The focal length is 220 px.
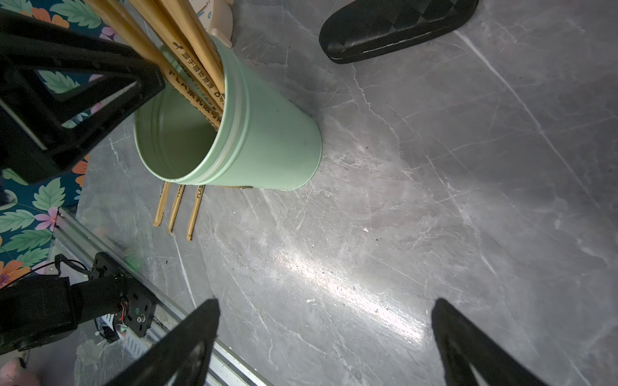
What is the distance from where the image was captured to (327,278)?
10.61 inches

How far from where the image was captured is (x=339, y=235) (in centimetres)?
26.7

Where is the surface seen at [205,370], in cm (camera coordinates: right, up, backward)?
(-4.8, -7.3, -9.3)

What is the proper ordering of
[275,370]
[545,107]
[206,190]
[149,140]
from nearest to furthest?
[149,140]
[545,107]
[275,370]
[206,190]

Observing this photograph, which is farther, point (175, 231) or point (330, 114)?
point (175, 231)

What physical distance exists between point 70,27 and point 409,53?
0.70 metres

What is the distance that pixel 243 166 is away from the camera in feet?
0.56

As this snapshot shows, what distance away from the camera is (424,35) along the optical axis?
226 mm

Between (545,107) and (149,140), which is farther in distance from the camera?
(545,107)

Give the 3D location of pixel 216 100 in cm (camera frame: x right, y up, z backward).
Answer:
(-7.0, 5.7, -15.0)

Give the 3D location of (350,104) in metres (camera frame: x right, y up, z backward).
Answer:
(0.041, 0.098, -0.272)

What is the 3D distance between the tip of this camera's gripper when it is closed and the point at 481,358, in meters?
0.06

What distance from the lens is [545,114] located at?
0.658 feet

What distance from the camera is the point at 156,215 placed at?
1.306 ft

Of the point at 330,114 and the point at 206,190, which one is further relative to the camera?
the point at 206,190

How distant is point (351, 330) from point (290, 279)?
94 mm

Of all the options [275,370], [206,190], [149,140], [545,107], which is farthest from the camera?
[206,190]

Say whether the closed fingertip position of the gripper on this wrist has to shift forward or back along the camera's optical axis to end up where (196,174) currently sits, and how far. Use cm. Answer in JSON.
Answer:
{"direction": "forward", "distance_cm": 4.9}

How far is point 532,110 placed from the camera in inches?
8.04

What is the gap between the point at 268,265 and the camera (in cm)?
30.3

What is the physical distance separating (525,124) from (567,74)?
0.05 meters

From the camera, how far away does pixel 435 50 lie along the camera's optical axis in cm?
23.9

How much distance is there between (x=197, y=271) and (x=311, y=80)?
12.99 inches

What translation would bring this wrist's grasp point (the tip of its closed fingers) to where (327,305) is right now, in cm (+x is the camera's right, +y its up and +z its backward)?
(1.2, -8.4, -17.2)

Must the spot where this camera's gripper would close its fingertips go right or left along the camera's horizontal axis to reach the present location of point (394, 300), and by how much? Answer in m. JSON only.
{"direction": "right", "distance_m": 0.084}

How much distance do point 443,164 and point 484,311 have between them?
0.457 ft
